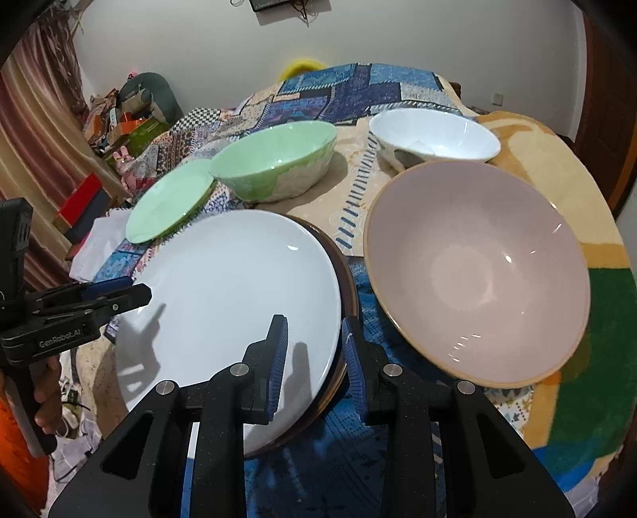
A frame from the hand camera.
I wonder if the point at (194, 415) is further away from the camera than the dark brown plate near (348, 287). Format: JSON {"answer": false}
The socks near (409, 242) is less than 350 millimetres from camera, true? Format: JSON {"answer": null}
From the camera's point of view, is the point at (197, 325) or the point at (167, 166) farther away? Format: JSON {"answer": "point at (167, 166)"}
